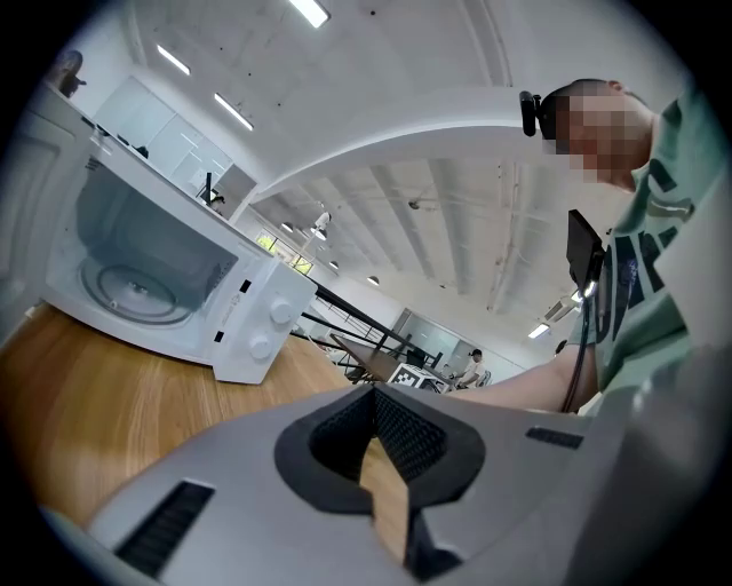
how far away is pixel (463, 316) from the camera in this shot
Use meters. -> 5.60 metres
distance from pixel (371, 179) to pixel (445, 190)? Use meters. -> 1.79 metres
Between pixel (289, 313) and pixel (407, 314), how far is it? Use meters. -> 6.50 metres
Less than 10 metres between the lens and pixel (407, 314)? (yes/no) -> yes
Pick the farther one: pixel (371, 179) or pixel (445, 190). -> pixel (371, 179)
If I drew a straight line from pixel (386, 169) to pixel (273, 349), how long would it be? Use meters. -> 3.97 metres
Please report the distance between the lens and pixel (273, 349). Use meters. -> 0.30 metres
Looking at this photo, what's the depth of pixel (289, 313)? Use meters. -> 0.28 metres
